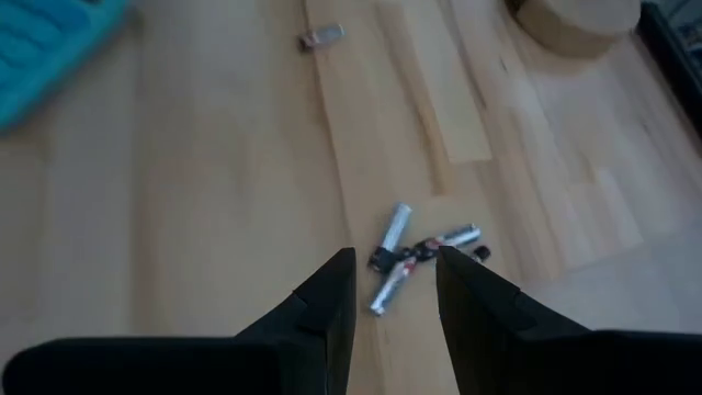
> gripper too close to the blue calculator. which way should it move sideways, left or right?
Right
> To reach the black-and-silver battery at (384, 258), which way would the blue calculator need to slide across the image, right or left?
Right
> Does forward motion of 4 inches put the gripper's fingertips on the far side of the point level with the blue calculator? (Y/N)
N
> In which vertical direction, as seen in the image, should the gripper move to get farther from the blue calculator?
Down
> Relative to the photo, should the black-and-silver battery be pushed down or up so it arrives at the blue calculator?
Up
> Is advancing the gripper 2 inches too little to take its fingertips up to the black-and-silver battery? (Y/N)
Y
